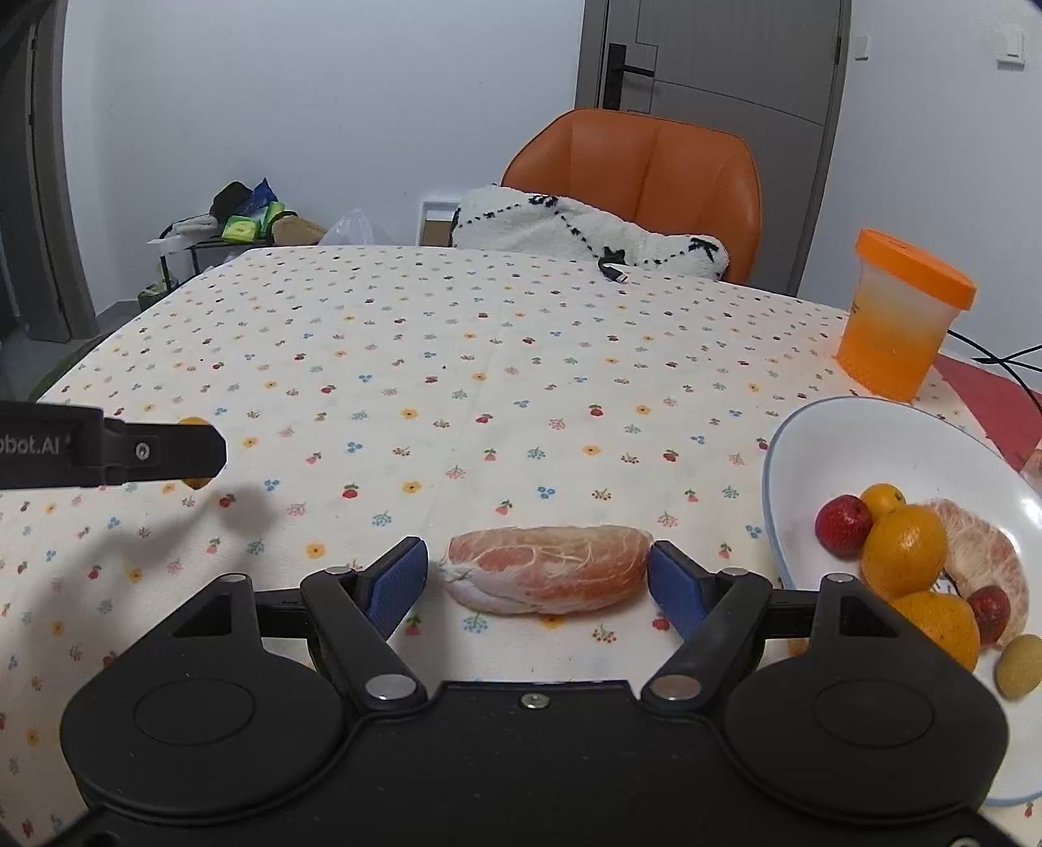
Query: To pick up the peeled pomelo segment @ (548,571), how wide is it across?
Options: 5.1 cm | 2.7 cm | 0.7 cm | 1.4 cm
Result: 2.7 cm
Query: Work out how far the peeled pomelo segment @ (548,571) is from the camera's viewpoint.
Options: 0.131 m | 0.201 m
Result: 0.131 m
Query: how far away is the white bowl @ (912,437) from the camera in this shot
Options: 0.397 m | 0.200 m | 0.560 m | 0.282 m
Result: 0.200 m
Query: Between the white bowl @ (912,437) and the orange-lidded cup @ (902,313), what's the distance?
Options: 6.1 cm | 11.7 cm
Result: 11.7 cm
